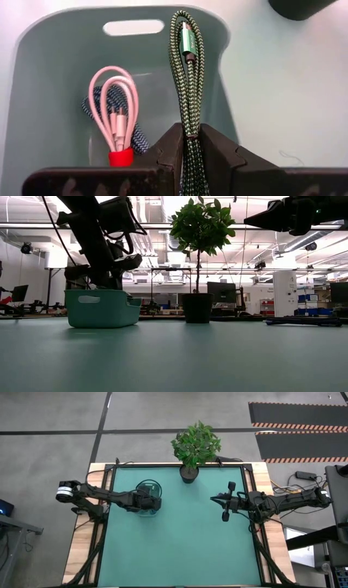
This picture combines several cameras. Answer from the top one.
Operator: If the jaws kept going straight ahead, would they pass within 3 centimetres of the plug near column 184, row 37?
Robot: no
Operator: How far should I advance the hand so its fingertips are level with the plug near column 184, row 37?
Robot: Close to 1.9 centimetres.
